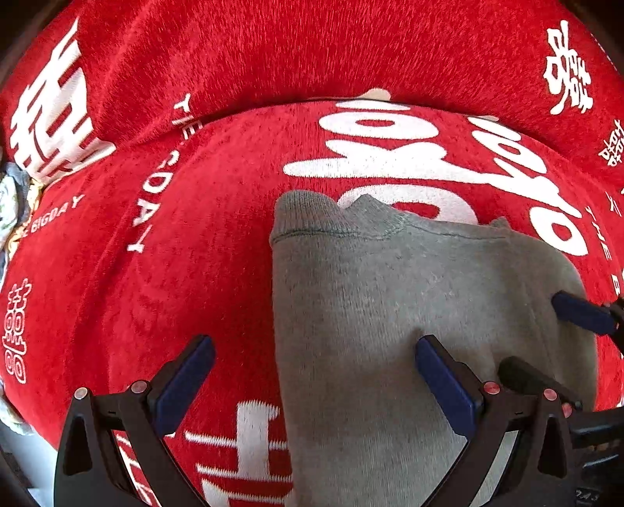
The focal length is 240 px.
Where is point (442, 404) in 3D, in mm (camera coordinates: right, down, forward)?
(53, 57, 77)

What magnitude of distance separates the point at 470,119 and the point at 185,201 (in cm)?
39.9

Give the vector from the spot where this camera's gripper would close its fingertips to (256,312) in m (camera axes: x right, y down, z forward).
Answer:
(-0.037, -0.006, 0.019)

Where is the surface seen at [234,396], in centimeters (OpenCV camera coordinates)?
(-4.9, 8.1, 12.8)

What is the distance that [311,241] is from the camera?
4.79 inches

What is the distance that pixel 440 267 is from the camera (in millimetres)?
121

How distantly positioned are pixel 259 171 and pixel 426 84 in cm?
24.2

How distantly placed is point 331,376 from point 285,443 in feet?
0.215

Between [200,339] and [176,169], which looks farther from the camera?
[176,169]

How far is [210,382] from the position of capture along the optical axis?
5.22 inches

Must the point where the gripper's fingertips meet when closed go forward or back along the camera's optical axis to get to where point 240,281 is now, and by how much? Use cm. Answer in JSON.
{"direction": "forward", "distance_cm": 3.0}

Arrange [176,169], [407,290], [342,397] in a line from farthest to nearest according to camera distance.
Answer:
[176,169] > [407,290] > [342,397]

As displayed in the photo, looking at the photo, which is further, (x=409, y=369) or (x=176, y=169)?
(x=176, y=169)

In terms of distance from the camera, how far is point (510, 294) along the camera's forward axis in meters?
0.108

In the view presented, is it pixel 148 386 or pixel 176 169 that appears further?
pixel 176 169

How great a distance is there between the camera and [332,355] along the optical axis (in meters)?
0.100

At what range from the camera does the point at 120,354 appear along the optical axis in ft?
0.496

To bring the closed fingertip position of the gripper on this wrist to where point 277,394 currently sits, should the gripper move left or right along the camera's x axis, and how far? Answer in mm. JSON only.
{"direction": "left", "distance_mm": 22}

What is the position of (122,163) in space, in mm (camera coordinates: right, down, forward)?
(-301, -162, 261)

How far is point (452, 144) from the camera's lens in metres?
0.220

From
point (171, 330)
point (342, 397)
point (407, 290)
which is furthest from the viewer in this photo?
point (171, 330)

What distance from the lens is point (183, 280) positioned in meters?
0.167

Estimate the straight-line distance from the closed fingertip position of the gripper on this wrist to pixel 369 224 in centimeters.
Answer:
6.8

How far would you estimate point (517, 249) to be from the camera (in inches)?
4.67

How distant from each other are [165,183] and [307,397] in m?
0.269

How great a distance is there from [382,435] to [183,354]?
0.098 metres

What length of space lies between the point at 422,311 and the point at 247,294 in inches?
4.27
